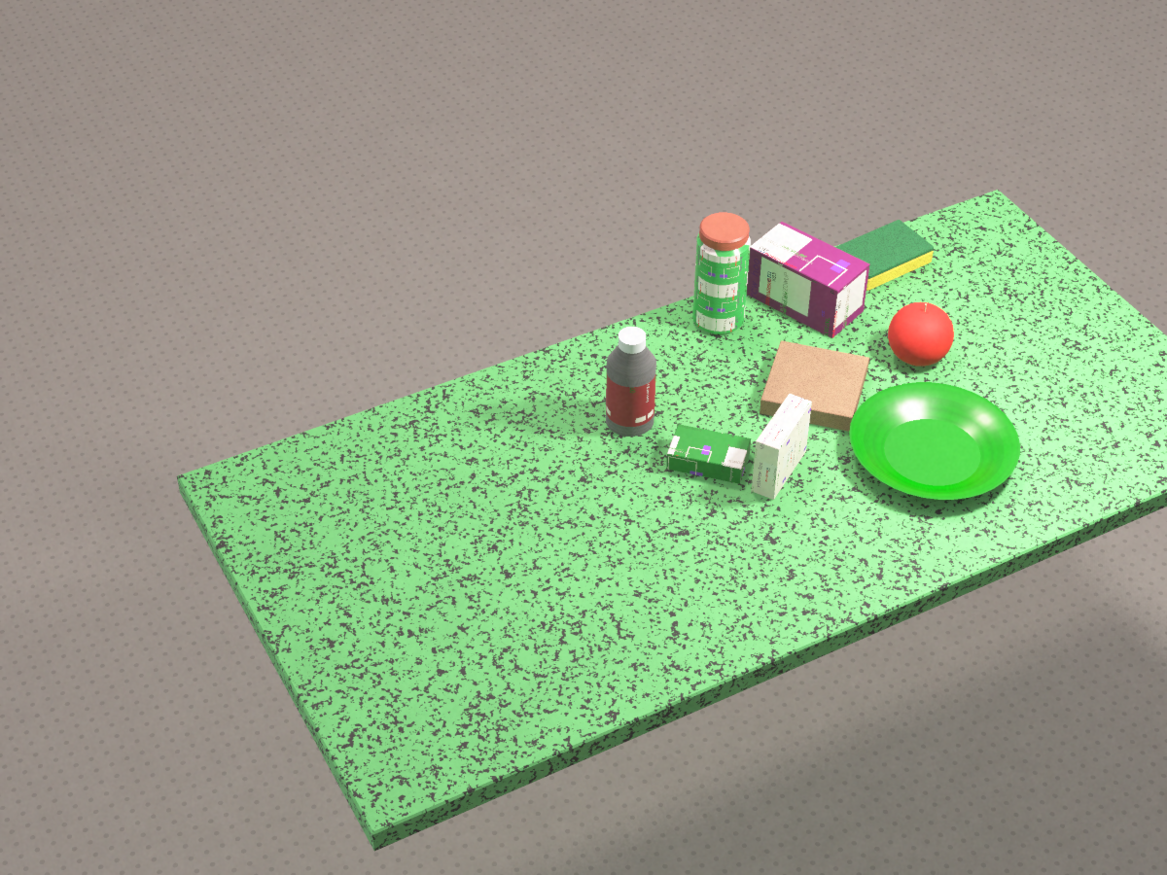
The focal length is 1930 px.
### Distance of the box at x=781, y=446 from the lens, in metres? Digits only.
2.05

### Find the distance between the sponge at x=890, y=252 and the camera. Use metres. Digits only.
2.37

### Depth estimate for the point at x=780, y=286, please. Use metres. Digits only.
2.30

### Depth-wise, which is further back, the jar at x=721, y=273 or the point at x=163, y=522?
point at x=163, y=522

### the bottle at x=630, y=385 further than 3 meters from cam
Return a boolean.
false

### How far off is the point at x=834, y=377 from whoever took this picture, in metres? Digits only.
2.21

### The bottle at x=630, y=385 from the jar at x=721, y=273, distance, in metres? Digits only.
0.20

